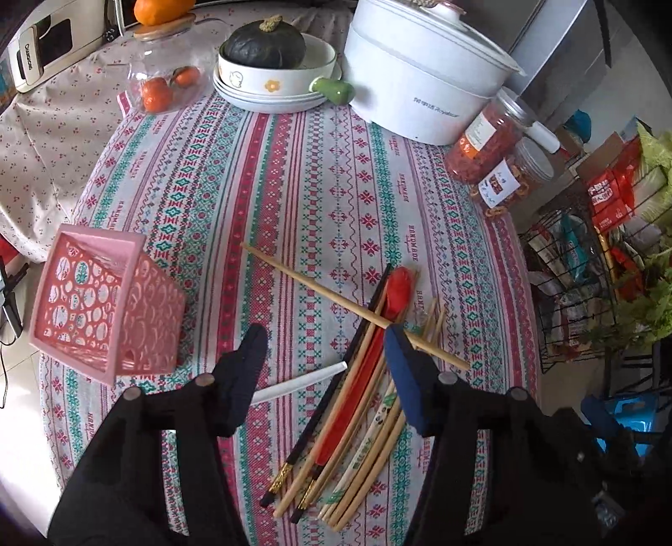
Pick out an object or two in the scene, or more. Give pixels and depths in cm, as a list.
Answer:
- white pot [419,70]: 20.5 cm
- dark squash [269,53]: 21.0 cm
- patterned tablecloth [293,176]: 25.5 cm
- pink perforated basket [106,302]: 16.7 cm
- red spoon [395,295]: 21.7 cm

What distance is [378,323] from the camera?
0.670 ft

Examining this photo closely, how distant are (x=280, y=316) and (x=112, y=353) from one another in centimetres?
13.5

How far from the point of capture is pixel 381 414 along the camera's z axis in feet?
0.60

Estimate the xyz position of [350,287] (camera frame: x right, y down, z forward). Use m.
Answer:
(0.023, 0.020, 0.224)

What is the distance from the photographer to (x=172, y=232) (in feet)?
0.68

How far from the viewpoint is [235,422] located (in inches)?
2.73

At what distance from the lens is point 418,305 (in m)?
0.23

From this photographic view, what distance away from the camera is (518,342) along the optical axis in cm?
23.6

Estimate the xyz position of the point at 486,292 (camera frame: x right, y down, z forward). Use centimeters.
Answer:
(18.6, 3.2, 25.4)

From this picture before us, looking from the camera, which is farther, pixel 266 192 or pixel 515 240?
pixel 515 240

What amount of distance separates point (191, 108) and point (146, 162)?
0.10m

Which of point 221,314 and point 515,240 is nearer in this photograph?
point 221,314

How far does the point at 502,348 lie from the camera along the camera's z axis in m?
0.23

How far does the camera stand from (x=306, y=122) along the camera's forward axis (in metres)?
0.29

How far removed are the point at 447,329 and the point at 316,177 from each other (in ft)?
0.67

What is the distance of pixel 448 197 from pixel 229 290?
0.28 meters

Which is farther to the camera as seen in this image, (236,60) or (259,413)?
(236,60)
